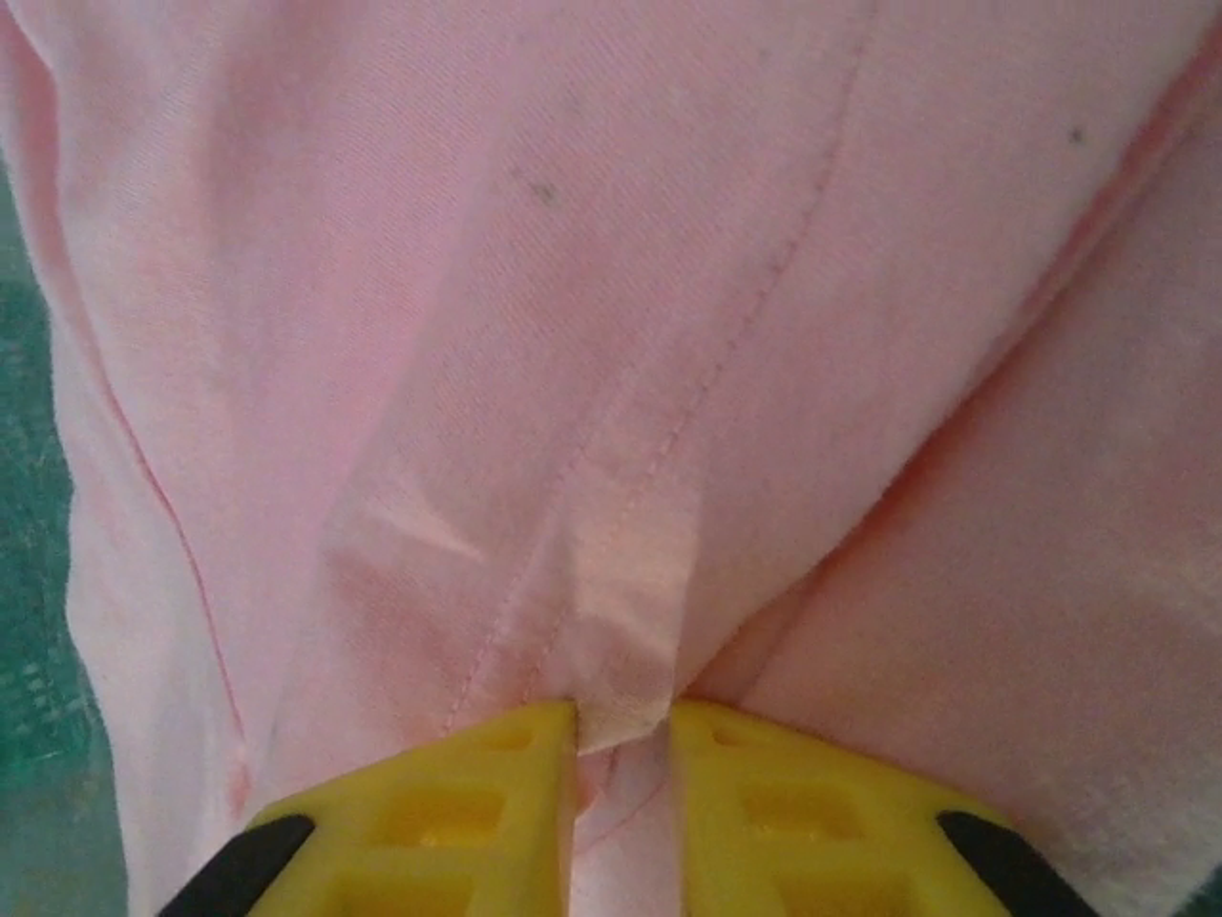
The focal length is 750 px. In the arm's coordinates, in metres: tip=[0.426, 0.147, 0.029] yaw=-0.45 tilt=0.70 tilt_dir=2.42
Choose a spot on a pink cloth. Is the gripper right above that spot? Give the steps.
Pink cloth: at (617, 358)
Going straight down, the gripper lands at: (621, 733)
Gap right in the image ≈ -0.002 m
Gap up in the image ≈ 0.047 m
Image right, in the arm's axes = (cos(yaw), sin(yaw)) = (cos(-0.45), sin(-0.45)) = (0.900, -0.435)
Image up, in the arm's axes = (-sin(yaw), cos(yaw)) = (0.435, 0.900)
Move = gap right × image right + gap up × image up = -0.002 × (0.900, -0.435) + 0.047 × (0.435, 0.900) = (0.019, 0.043) m
Goal = tip + move = (0.426, 0.147) + (0.019, 0.043) = (0.445, 0.190) m
Distance to move = √(0.019² + 0.043²) = 0.047 m
Lined up (within 0.02 m)? 0.047 ≥ 0.02, so no
